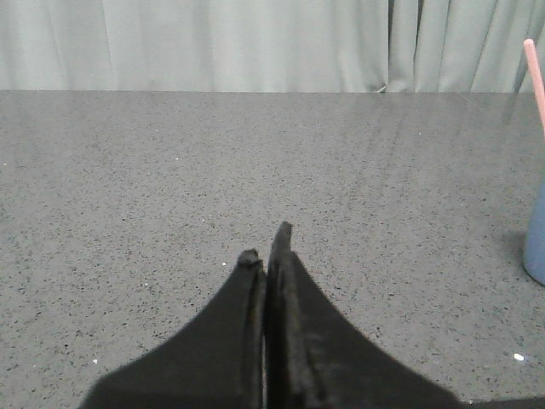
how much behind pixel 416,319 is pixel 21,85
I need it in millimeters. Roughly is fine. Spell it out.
Four hundred forty-one millimetres.

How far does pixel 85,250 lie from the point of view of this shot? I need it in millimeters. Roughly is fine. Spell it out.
Four hundred nine millimetres.

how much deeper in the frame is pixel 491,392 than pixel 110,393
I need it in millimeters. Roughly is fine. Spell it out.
Two hundred forty-three millimetres.

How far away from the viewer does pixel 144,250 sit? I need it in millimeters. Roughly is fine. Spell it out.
Four hundred eleven millimetres.

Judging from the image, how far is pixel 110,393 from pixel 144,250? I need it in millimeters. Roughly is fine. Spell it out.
Three hundred seventy-seven millimetres.

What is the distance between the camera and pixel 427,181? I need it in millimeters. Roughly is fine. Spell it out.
Five hundred forty-two millimetres.

